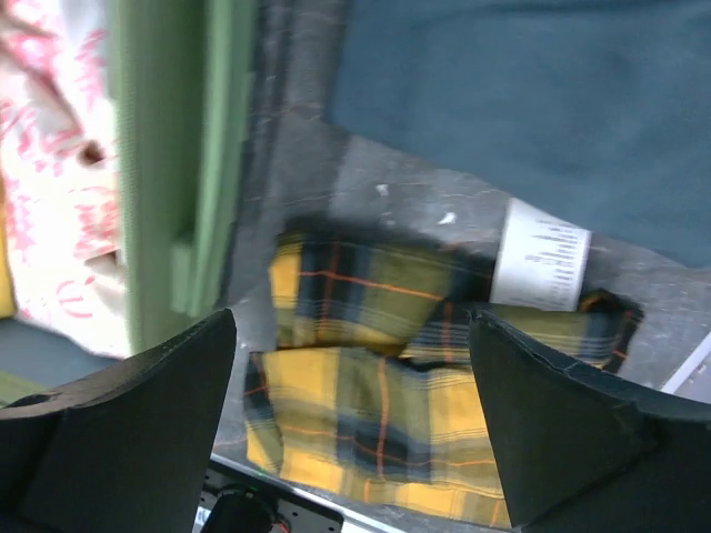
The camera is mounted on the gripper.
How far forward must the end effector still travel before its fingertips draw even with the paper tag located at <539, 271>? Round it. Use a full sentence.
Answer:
Along the tool axis, the paper tag located at <539, 271> sits beyond the tool tip by 0.08 m.
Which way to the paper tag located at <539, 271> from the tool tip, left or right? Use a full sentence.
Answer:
Measured against the claw, the paper tag located at <539, 271> lies right.
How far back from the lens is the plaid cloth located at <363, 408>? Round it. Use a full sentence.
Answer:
Judging by eye, the plaid cloth is 0.31 m from the camera.
